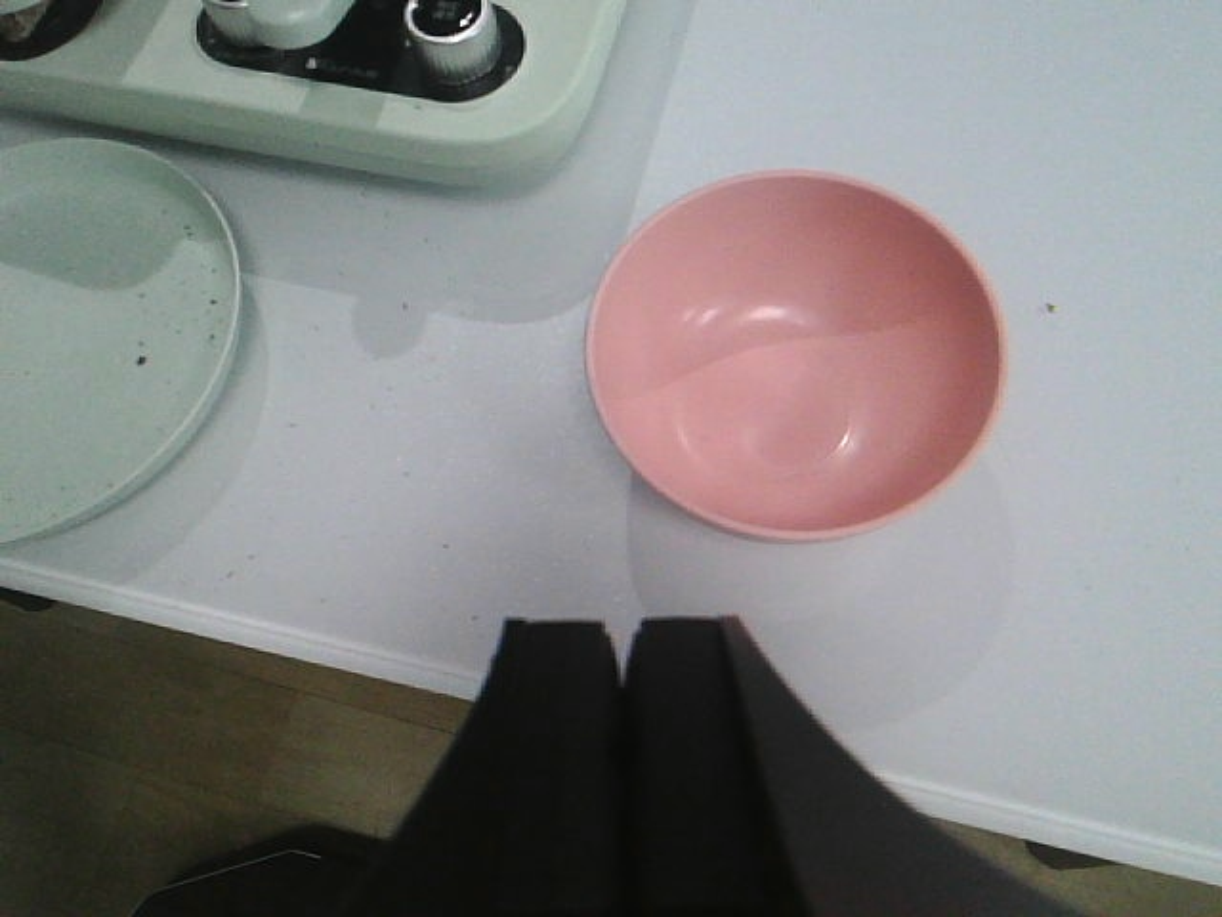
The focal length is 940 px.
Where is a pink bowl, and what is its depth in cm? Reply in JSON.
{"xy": [795, 342], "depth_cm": 36.0}
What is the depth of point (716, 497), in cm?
33.6
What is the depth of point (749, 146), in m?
0.411
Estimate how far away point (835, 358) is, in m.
0.355
